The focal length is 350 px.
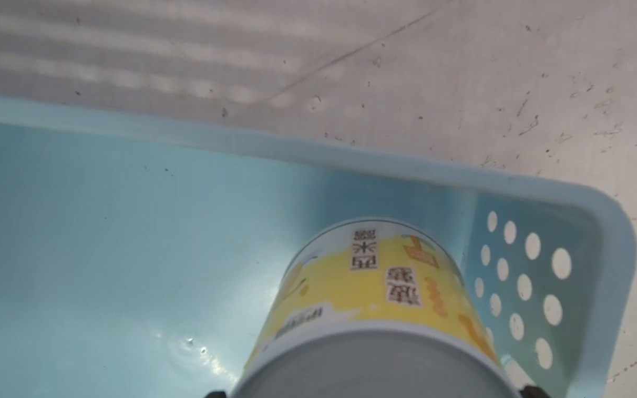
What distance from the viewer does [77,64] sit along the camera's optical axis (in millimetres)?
173

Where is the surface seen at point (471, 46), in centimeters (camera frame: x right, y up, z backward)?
(7.2, 6.6, -15.6)

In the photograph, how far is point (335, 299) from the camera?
8.2 centimetres

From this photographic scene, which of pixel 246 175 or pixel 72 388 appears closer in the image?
pixel 246 175

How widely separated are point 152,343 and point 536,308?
182 millimetres

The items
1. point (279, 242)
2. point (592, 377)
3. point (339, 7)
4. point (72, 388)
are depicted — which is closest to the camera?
point (592, 377)

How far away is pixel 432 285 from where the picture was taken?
8.7cm

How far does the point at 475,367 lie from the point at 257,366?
0.045 meters

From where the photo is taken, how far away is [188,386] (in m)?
0.197

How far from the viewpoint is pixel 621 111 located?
0.509ft

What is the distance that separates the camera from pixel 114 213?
7.19 inches

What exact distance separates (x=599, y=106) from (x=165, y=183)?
0.694 ft

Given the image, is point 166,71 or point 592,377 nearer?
point 592,377

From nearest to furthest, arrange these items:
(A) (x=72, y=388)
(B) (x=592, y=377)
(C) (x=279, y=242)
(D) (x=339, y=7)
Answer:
(B) (x=592, y=377) < (D) (x=339, y=7) < (C) (x=279, y=242) < (A) (x=72, y=388)

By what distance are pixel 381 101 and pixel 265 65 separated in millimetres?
54

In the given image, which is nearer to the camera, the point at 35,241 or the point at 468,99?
the point at 468,99

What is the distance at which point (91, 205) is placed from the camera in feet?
0.599

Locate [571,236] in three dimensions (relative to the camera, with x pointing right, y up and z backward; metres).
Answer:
(0.079, -0.011, -0.100)

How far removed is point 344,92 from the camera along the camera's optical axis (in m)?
0.165

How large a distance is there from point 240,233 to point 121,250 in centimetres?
5.7

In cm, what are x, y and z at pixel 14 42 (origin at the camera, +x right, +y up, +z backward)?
(-12.7, 6.2, -17.3)

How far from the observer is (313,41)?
0.162 meters

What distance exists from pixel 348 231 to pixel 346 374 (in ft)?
0.167
